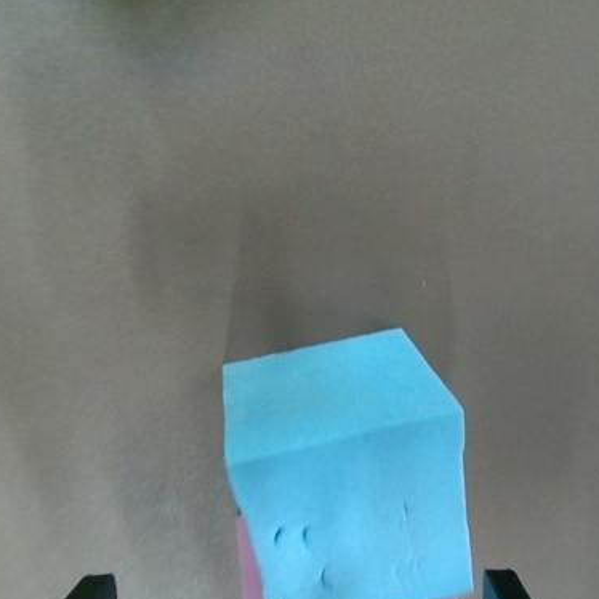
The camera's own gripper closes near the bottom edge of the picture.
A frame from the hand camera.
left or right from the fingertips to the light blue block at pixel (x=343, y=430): Right
